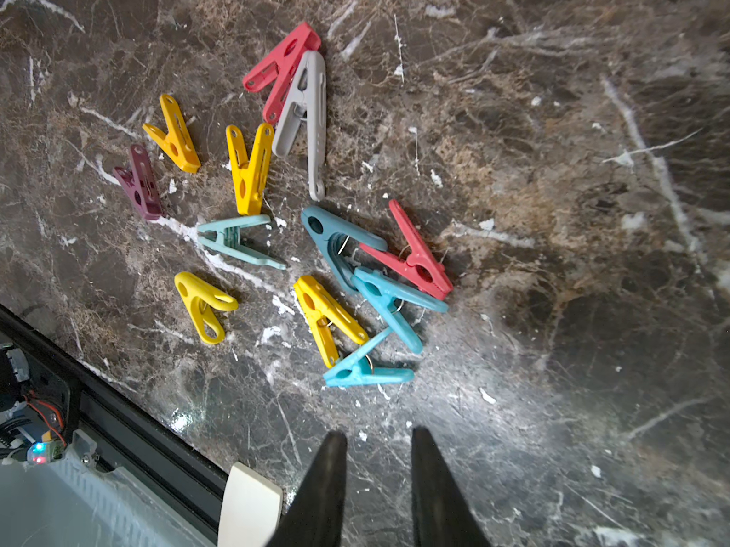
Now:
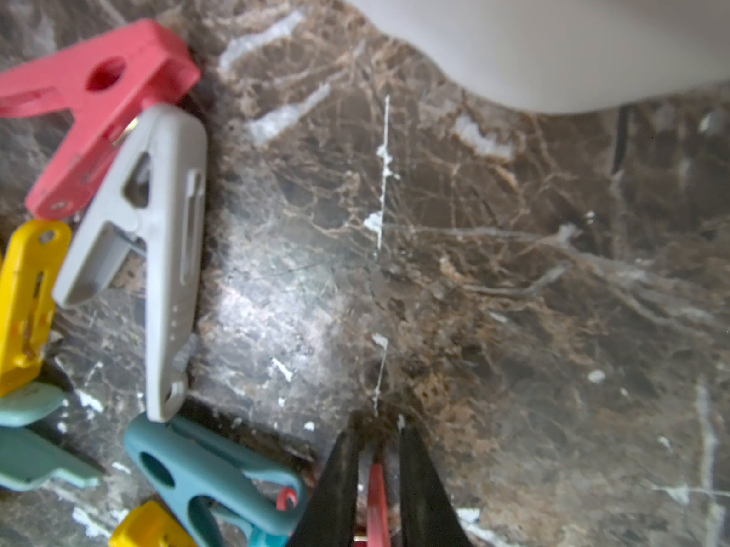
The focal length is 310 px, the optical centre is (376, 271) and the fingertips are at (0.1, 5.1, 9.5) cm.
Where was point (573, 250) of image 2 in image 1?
[498, 39]
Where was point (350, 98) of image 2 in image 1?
[380, 22]
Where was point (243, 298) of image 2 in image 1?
[346, 135]
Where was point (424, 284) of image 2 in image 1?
[428, 90]
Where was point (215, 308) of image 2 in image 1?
[334, 145]
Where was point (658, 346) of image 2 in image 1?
[566, 68]
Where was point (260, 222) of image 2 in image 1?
[349, 93]
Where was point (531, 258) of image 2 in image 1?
[477, 53]
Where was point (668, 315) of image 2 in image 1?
[564, 48]
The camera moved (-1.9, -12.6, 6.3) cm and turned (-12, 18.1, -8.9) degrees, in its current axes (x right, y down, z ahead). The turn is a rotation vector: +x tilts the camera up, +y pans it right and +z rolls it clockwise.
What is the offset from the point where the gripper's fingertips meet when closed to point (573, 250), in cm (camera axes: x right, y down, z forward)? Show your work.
In image 1: (498, 39)
Lens distortion: small, but non-square pixels can throw off triangulation
Depth by eye ≈ 7.9 cm
Right of the camera = (x - centre x) · depth / focal length = (573 - 376) · 7.9 / 310 = 5.0 cm
Down from the camera = (y - centre y) · depth / focal length = (250 - 271) · 7.9 / 310 = -0.5 cm
From the fingertips = (right, down, depth) - fingertips = (5.0, -0.5, 7.9) - (0.1, 5.1, 9.5) = (4.9, -5.6, -1.6) cm
Between the fingers? no
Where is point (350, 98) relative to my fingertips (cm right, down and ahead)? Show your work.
In image 1: (380, 22)
Lens distortion: small, but non-square pixels can throw off triangulation
Depth by eye ≈ 7.5 cm
Right of the camera ≈ -0.6 cm
Down from the camera ≈ -3.9 cm
From the fingertips = (right, down, depth) - fingertips = (-0.6, -3.9, 7.5) - (0.1, 5.1, 9.5) = (-0.7, -9.0, -2.0) cm
Between the fingers? no
